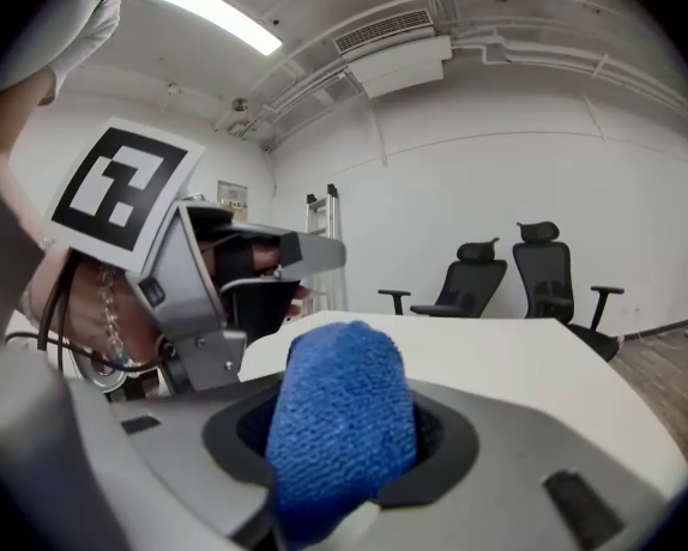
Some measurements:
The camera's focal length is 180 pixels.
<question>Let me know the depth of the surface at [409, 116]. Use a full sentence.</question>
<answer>The distance between the camera and the surface at [409, 116] comes out to 5.2 ft.</answer>
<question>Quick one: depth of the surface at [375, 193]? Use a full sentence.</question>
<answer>Measured from the camera, the surface at [375, 193] is 6.1 ft away.</answer>
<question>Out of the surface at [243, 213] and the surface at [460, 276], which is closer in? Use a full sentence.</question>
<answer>Of the surface at [243, 213] and the surface at [460, 276], the one in front from the camera's view is the surface at [460, 276].</answer>
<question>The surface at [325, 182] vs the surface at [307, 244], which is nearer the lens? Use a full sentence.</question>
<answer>Between the surface at [307, 244] and the surface at [325, 182], the nearer to the camera turns out to be the surface at [307, 244].</answer>
